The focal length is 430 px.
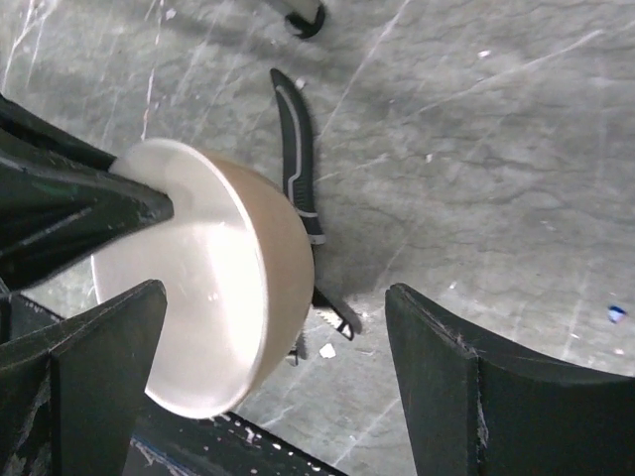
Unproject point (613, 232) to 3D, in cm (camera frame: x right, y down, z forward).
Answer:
(13.3, -0.3, 20.0)

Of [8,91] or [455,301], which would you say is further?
[8,91]

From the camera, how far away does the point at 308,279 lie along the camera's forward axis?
0.176m

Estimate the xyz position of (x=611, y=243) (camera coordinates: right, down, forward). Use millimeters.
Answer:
(132, 2, 201)

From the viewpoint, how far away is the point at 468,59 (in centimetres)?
21.5

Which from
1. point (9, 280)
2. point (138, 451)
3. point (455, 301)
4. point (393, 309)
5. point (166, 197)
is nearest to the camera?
point (393, 309)

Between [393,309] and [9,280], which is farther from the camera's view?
[9,280]

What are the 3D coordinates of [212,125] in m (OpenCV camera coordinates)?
(-0.069, -0.074, 0.278)

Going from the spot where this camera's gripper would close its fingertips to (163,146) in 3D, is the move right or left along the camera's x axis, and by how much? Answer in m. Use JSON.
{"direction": "left", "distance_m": 0.046}

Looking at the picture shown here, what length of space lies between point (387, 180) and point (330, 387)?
0.425ft

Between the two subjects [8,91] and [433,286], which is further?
[8,91]

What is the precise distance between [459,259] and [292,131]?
0.377 feet

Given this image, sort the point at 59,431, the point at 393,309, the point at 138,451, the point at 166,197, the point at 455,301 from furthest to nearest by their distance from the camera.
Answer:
1. the point at 138,451
2. the point at 455,301
3. the point at 166,197
4. the point at 393,309
5. the point at 59,431

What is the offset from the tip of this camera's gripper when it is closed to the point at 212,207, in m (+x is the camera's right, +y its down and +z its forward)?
(-0.037, -0.033, 0.060)

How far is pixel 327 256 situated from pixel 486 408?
0.606ft

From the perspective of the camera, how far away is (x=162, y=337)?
0.205 meters

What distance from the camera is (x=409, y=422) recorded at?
0.122 m

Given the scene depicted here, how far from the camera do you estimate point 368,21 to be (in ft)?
0.761

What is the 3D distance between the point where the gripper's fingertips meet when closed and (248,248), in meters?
0.063

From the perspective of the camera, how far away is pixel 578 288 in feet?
0.682

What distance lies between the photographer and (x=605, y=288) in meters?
0.204

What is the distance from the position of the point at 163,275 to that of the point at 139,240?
0.071ft

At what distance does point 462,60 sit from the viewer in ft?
0.710

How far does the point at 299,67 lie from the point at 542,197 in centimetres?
14.8

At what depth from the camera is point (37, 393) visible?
7.2cm

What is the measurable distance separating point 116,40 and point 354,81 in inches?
7.46

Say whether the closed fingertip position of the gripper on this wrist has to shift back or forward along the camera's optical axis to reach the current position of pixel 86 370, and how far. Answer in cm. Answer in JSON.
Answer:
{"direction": "back", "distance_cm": 5.9}
